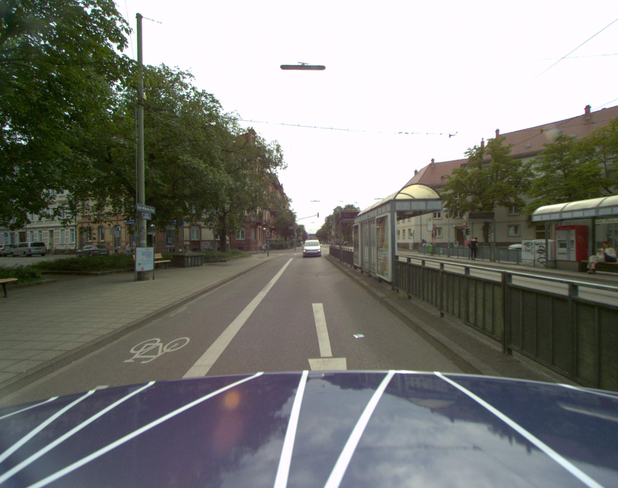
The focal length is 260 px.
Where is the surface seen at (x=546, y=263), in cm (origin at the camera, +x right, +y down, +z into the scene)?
(1115, 93, 1217)

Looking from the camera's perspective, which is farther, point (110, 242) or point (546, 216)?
point (110, 242)

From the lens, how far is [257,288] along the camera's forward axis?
939 cm

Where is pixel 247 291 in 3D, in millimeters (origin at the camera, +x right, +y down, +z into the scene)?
(-2125, 1650, 8847)

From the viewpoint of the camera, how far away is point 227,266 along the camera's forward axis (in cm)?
1643

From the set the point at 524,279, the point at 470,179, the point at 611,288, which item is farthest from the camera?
the point at 470,179

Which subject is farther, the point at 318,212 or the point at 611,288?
the point at 318,212

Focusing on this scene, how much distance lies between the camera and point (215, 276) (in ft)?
39.3

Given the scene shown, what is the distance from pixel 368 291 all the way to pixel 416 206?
2.72 m

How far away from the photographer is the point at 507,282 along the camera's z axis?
9789 millimetres

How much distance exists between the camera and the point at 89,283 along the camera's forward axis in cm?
940

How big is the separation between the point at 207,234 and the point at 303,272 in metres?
26.7

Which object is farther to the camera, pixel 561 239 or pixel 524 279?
pixel 561 239

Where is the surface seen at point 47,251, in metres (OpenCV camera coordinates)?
(-35.52, 1.01, 34.31)

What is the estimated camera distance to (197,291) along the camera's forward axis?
8.66 m

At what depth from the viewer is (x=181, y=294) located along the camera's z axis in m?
7.98

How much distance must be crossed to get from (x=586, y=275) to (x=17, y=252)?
5516cm

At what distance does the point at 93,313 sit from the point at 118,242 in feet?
114

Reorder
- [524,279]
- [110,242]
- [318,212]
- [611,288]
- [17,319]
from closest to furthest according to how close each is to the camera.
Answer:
[17,319] → [611,288] → [524,279] → [110,242] → [318,212]

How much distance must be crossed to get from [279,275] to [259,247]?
29.1 meters

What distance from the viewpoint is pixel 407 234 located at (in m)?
46.5

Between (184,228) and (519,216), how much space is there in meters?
46.7

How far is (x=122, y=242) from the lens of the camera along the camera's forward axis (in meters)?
32.7
